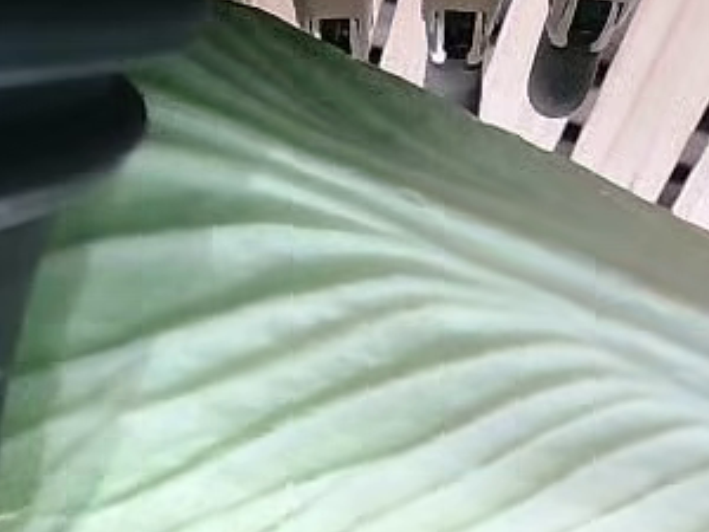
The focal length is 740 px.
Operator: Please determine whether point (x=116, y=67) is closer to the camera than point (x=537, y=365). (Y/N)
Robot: Y
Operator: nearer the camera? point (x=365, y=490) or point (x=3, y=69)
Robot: point (x=3, y=69)
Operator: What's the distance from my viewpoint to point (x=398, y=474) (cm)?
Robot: about 8.9 centimeters
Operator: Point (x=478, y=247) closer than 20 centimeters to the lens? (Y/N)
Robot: Y
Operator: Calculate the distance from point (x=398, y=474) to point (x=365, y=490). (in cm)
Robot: about 0.4 centimeters
